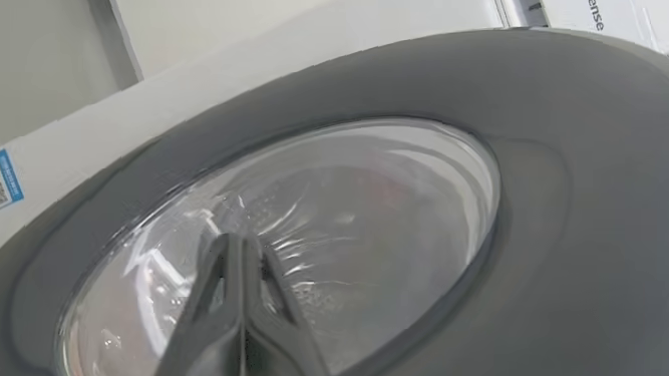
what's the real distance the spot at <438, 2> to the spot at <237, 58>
~0.196 m

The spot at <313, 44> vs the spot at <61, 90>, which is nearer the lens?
The spot at <313, 44>

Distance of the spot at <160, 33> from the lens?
~1.037 m

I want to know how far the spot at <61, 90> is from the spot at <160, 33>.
~0.279 m

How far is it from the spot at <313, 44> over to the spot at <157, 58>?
~0.688 m

